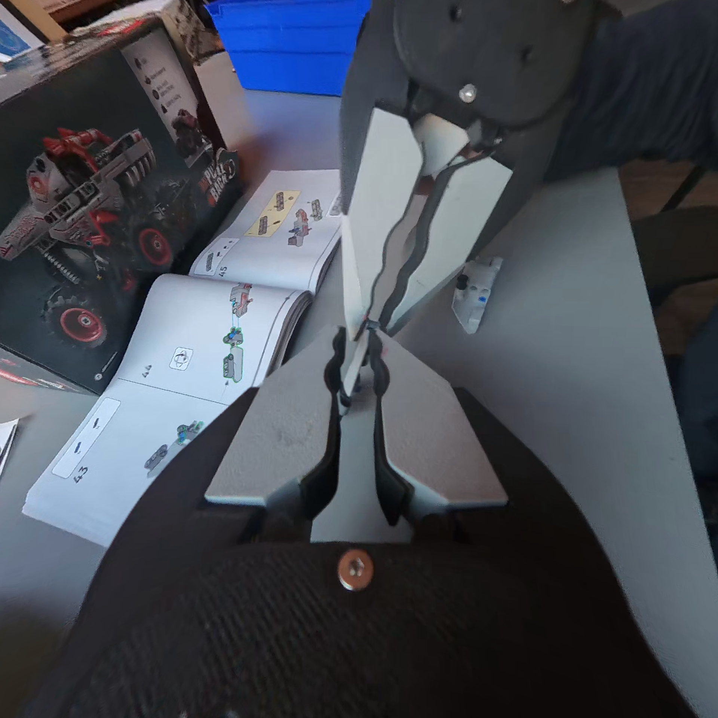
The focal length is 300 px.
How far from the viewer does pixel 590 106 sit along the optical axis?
0.233 m

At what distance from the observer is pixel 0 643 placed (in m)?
0.151

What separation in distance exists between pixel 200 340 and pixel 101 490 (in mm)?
108

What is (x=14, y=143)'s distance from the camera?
0.531 feet

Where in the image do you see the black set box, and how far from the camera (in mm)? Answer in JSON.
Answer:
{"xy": [89, 217], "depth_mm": 200}

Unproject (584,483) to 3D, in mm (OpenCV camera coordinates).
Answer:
(116, 64, 155)

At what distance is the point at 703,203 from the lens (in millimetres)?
1204

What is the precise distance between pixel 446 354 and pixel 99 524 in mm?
233

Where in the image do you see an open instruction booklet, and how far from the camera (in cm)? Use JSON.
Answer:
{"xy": [186, 349], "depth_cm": 21.8}

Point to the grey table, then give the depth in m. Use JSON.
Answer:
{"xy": [544, 388], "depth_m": 0.184}

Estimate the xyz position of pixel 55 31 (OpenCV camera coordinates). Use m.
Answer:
(-0.297, -0.321, 0.295)

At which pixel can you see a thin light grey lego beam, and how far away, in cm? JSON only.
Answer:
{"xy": [352, 373], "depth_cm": 17.4}

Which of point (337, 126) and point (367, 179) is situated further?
point (337, 126)

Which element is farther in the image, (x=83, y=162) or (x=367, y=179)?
(x=83, y=162)

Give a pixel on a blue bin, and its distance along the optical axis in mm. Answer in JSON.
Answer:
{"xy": [287, 46], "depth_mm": 442}

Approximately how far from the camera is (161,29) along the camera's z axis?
0.769 feet

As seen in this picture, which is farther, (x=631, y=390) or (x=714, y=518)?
(x=714, y=518)

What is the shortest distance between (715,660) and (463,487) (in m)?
0.155

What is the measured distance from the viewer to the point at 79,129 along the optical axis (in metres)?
0.189

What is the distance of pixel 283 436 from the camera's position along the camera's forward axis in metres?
0.078

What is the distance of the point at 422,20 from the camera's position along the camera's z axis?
105 millimetres

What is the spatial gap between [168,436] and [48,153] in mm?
181
